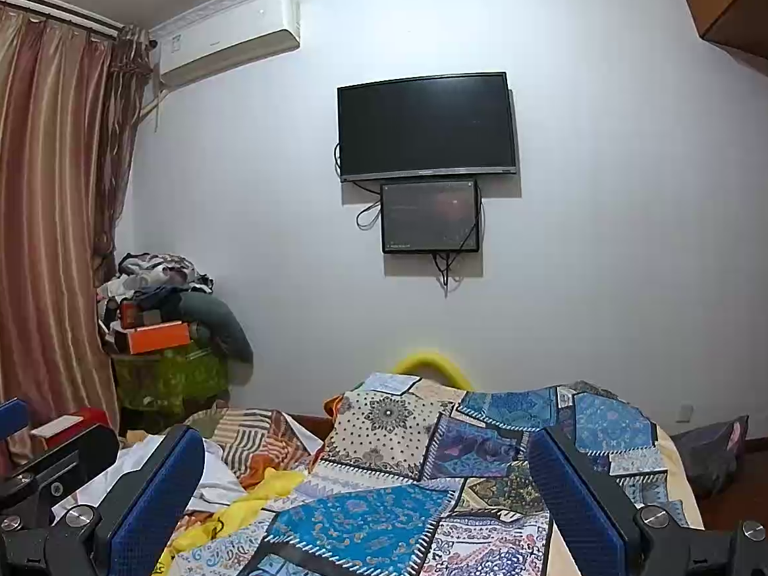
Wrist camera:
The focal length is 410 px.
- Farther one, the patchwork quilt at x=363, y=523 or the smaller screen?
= smaller screen
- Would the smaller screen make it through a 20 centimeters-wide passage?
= No.
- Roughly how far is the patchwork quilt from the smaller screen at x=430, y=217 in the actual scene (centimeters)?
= 127.1
